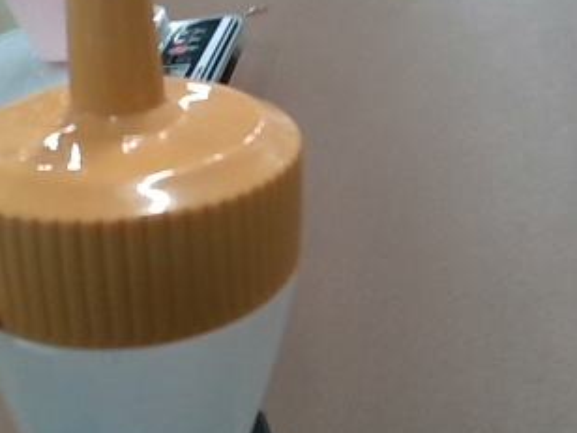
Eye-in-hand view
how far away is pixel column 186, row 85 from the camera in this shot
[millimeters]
106 mm
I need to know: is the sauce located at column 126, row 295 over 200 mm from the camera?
no
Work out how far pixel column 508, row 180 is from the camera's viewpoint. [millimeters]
342 mm
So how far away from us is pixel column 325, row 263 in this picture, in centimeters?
31.9 cm
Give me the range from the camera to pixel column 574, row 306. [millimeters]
277 mm
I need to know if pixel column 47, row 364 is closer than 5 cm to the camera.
no
